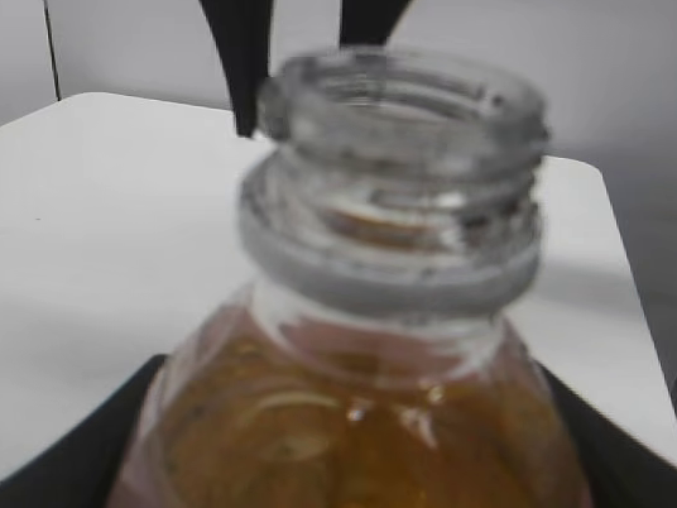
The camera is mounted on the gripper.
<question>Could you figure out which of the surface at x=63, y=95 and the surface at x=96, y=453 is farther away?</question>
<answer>The surface at x=63, y=95</answer>
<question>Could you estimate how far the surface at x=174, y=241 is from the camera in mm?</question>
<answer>458 mm</answer>
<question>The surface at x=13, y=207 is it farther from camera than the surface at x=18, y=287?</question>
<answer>Yes</answer>
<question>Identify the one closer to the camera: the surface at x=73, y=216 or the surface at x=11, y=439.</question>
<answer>The surface at x=11, y=439</answer>
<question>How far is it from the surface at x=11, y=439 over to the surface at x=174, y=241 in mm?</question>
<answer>194 mm</answer>
